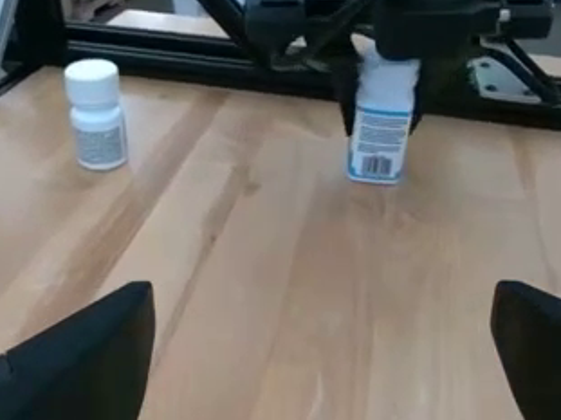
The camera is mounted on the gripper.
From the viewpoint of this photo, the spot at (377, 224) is 362 millimeters away.
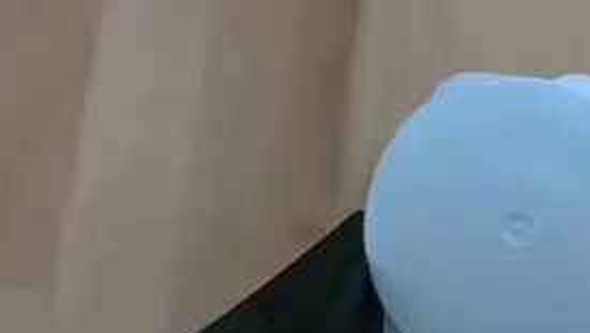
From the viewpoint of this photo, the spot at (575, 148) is 80 millimeters away.
